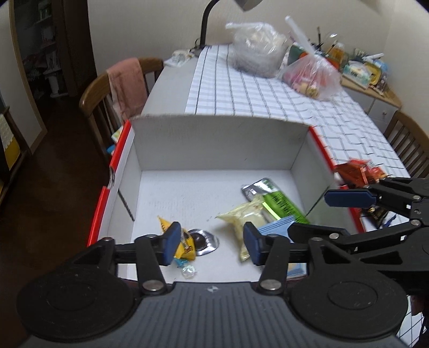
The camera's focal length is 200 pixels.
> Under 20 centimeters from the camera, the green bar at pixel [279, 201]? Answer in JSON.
{"result": false}
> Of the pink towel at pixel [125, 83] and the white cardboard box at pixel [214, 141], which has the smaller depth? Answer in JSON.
{"result": "white cardboard box"}
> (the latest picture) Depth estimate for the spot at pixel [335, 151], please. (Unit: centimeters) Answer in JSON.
{"result_cm": 42.1}
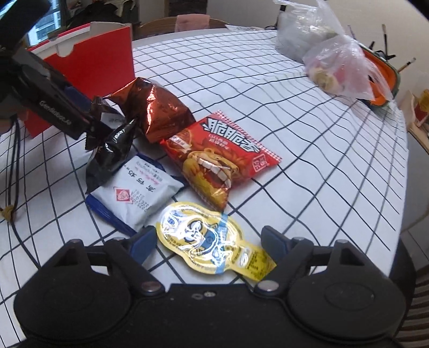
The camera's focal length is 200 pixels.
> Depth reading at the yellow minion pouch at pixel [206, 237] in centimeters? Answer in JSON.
{"result_cm": 15.3}
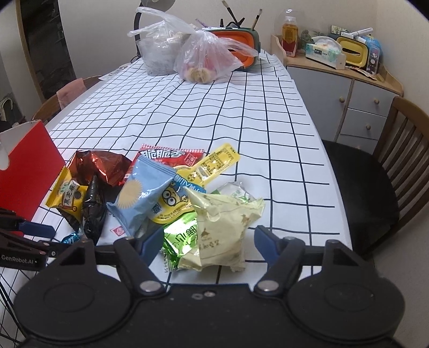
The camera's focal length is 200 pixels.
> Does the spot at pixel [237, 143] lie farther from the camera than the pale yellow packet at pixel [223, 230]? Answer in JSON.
{"result": true}
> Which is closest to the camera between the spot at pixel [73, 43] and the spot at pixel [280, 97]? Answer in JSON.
{"result": "spot at pixel [280, 97]"}
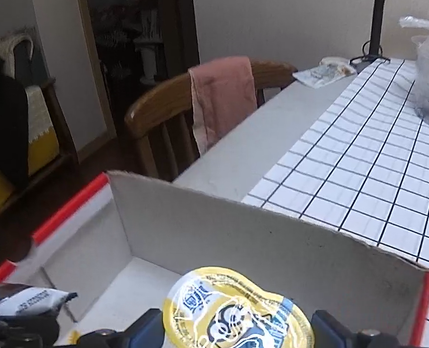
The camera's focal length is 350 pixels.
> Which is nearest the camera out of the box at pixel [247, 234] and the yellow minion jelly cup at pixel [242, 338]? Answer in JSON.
{"result": "yellow minion jelly cup"}
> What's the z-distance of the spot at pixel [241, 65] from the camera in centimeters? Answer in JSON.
{"result_cm": 80.1}
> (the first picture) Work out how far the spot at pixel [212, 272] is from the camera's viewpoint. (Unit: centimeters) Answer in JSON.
{"result_cm": 23.7}
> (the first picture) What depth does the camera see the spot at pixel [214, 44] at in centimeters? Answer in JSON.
{"result_cm": 84.6}
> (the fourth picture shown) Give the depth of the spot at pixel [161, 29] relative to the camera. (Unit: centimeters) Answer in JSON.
{"result_cm": 284.5}
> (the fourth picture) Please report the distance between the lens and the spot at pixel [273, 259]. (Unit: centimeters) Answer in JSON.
{"result_cm": 25.9}
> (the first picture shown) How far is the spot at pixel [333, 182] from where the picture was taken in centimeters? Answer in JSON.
{"result_cm": 22.8}
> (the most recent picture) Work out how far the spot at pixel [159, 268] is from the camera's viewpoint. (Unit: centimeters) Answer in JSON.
{"result_cm": 34.8}
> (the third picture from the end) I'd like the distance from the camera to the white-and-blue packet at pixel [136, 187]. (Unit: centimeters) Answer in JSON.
{"result_cm": 16.8}
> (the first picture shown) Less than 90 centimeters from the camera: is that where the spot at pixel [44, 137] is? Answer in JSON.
{"result": false}
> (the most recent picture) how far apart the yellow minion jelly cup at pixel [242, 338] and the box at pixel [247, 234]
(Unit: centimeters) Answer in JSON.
{"result_cm": 13.7}
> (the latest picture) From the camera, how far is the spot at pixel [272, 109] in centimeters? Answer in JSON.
{"result_cm": 64.4}
